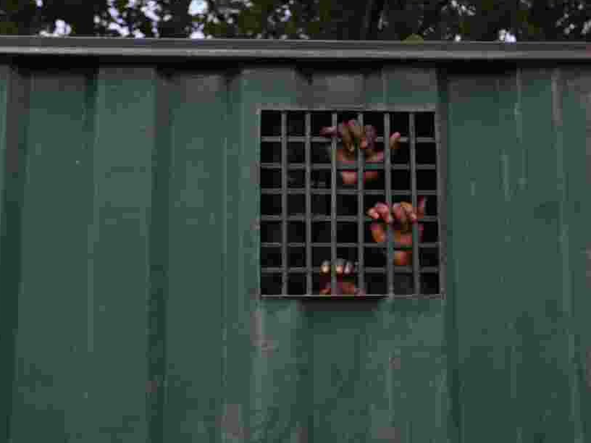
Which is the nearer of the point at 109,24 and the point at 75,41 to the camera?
the point at 75,41

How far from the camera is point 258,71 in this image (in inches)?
129

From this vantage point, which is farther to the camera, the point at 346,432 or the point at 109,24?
the point at 109,24

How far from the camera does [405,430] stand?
10.1 ft

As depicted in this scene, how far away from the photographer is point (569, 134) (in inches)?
129

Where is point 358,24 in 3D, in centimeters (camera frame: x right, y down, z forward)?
(104, -324, 1143)

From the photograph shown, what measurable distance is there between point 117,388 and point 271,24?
30.6 ft

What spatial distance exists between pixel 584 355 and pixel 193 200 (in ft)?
6.27

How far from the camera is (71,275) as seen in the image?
3.13m

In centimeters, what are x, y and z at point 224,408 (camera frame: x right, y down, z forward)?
(-32, 83, 307)

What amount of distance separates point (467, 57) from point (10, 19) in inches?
362

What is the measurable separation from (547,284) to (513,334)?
276mm

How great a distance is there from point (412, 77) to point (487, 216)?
752 mm

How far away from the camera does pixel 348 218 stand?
3252mm

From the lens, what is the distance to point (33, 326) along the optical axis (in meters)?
3.08

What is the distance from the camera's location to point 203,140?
325cm

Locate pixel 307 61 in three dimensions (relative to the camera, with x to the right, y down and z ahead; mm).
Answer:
(57, -767, 3328)

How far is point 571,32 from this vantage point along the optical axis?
421 inches

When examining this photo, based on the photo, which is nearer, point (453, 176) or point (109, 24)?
point (453, 176)

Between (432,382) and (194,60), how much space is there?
1.85 meters

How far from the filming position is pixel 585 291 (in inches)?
125
